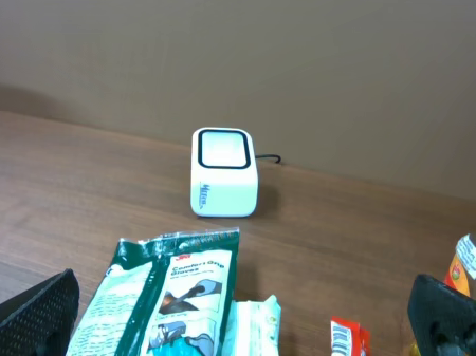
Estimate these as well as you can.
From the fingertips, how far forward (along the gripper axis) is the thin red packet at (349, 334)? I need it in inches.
4.4 in ahead.

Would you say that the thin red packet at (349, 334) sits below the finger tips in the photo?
Yes.

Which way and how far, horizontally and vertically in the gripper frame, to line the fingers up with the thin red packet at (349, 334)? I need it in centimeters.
Move 7.9 cm to the right and 15.3 cm down.

